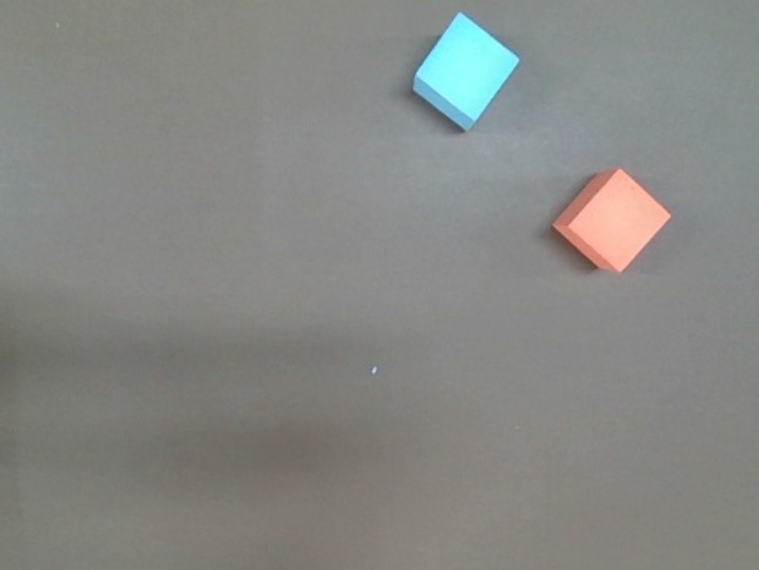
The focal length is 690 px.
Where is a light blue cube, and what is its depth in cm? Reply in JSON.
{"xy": [470, 66], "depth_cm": 53.8}
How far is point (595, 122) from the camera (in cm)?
59.6
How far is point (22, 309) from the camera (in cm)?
64.2
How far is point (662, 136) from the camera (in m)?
0.597
